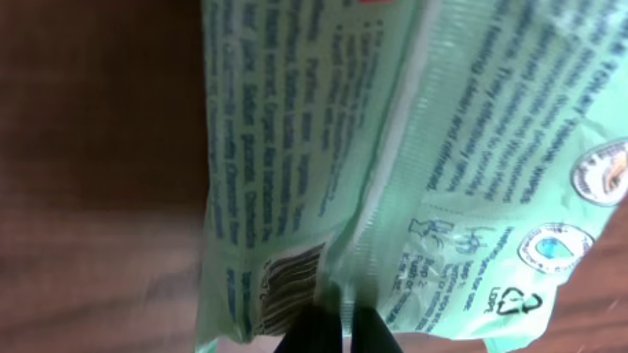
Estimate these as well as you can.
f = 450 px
Compute the depth of the spot at x=79, y=89 in camera coordinates.
8.0 centimeters

What's the z-distance of the spot at x=172, y=228 from the camera?
9.5 centimeters

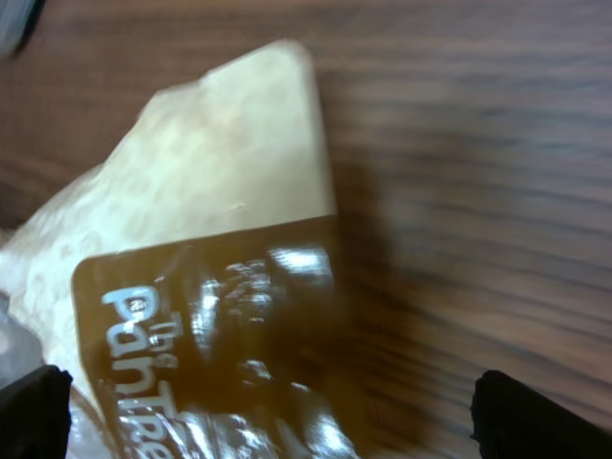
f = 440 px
Compute the depth of the spot at x=358, y=14 in camera coordinates.
14.0 centimeters

What's the z-distance of the spot at x=14, y=379 from the camera?
18.7 centimeters

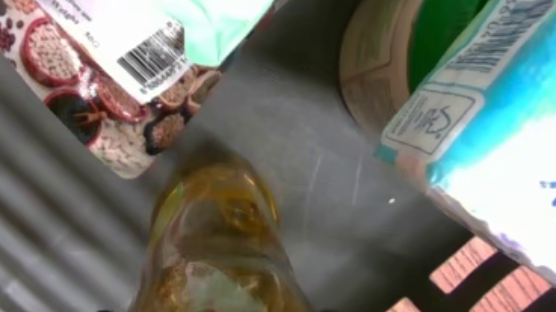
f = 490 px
Compute the depth of the spot at x=284, y=80 in camera coordinates.
18.1 centimeters

What's the z-distance of the spot at x=339, y=5 from the camera?
17.9 centimeters

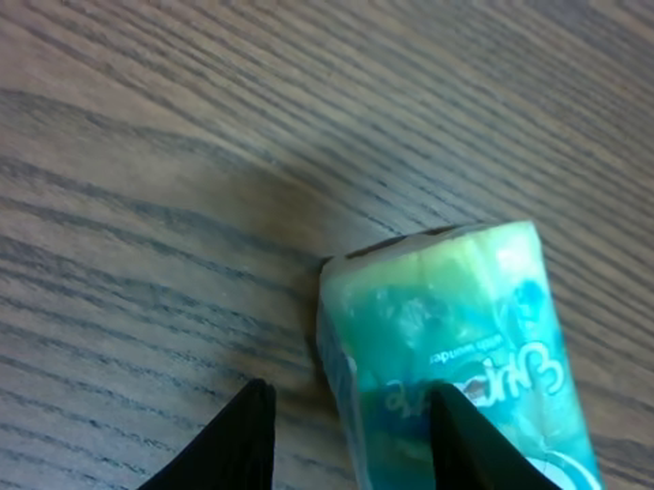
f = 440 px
Compute the depth of the spot at x=571, y=233 in camera coordinates.
12.4 centimeters

What's the z-distance of the packet at x=478, y=327 from the camera?
9.0 centimeters

